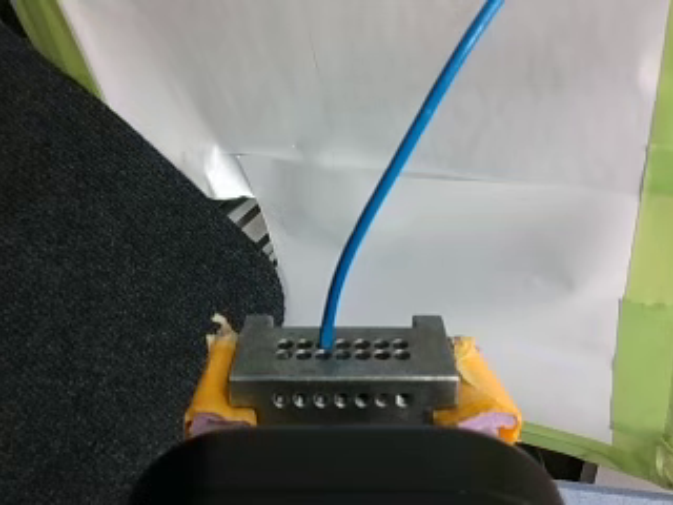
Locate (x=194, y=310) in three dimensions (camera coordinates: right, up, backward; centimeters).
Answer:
(-10.1, -4.1, -44.6)

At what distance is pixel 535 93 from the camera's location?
0.311 m

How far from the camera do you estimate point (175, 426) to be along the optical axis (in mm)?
412

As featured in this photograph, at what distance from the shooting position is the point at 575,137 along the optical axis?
312 mm

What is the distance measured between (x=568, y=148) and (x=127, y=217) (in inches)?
11.49

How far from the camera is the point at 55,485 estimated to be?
1.166 feet

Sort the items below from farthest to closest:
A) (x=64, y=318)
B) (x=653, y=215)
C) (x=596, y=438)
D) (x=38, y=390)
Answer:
(x=596, y=438), (x=64, y=318), (x=38, y=390), (x=653, y=215)

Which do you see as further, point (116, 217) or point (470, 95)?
point (116, 217)

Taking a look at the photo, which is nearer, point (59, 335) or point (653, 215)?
point (653, 215)

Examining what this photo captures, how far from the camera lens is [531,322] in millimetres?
389

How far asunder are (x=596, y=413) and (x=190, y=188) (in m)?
0.325

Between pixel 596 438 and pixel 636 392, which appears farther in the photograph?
pixel 596 438

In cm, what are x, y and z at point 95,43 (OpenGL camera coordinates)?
(-16.6, 14.4, -44.2)

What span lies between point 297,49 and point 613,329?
243 mm

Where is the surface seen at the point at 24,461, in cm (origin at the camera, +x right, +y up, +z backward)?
(-17.4, -11.7, -35.0)

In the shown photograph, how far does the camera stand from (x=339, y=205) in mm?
434

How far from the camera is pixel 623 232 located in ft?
1.065

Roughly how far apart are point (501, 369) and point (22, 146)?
355 millimetres

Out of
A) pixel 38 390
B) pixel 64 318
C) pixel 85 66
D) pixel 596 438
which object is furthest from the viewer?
pixel 85 66

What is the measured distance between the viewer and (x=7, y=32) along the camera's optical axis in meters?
0.463

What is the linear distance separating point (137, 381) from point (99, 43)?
23.3 centimetres

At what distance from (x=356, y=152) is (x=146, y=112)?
0.170 meters

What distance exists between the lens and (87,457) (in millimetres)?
370
